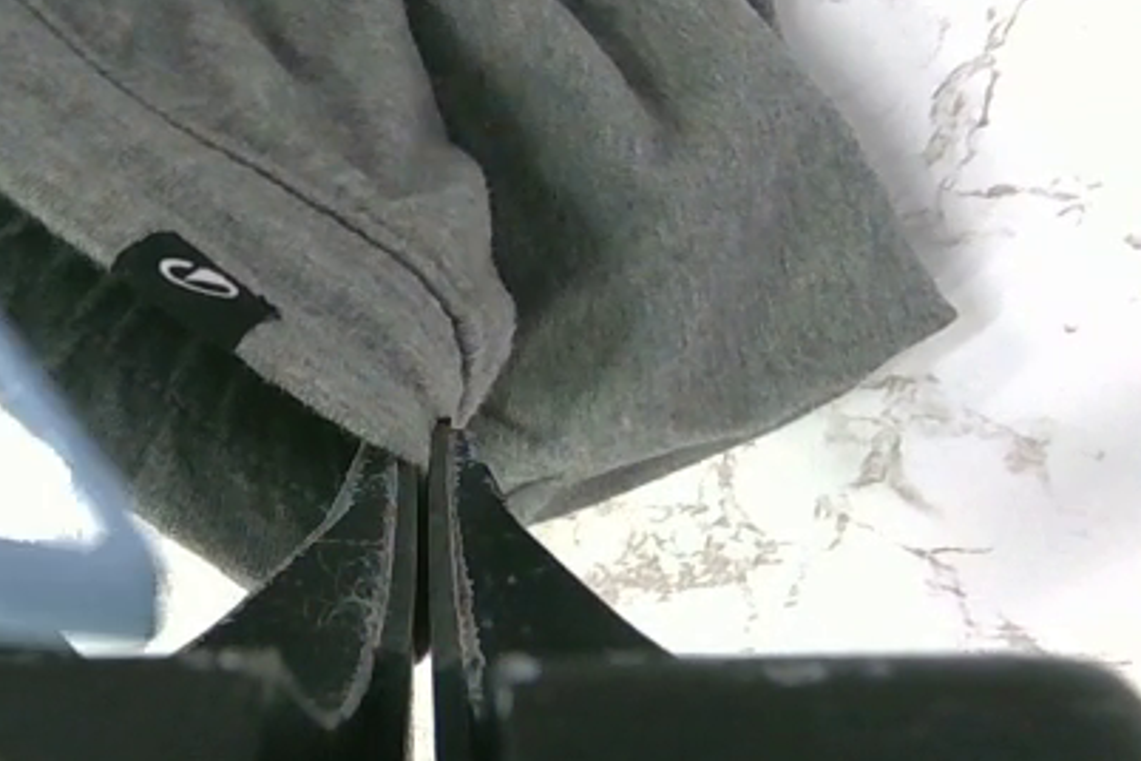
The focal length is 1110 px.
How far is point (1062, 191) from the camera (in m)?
0.218
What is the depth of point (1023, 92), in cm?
21.7
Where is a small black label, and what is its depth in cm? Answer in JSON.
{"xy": [157, 265], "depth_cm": 14.1}
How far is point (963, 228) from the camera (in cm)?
22.6
